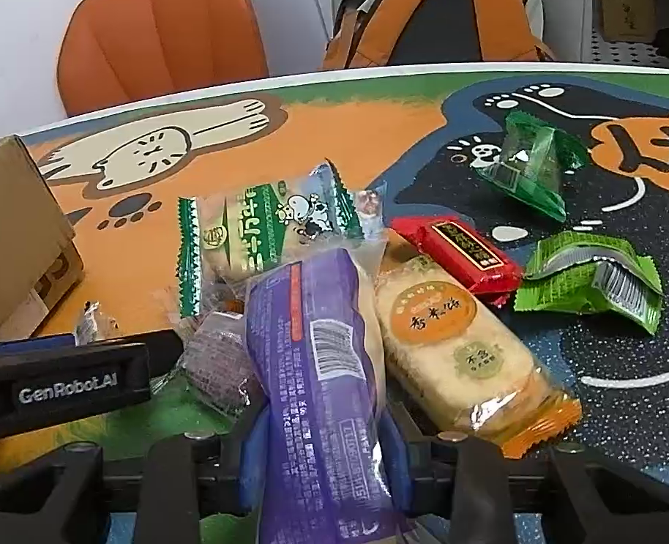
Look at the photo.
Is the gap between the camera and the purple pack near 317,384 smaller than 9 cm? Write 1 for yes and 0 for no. 0
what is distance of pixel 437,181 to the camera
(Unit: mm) Depth: 307 mm.
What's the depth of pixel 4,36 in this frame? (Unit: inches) It's 36.4 in away.
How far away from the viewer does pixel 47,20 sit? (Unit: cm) Estimated at 101.3 cm.
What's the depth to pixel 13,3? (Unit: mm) I'd estimate 923 mm.
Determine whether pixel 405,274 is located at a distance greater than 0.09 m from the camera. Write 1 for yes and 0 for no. 1
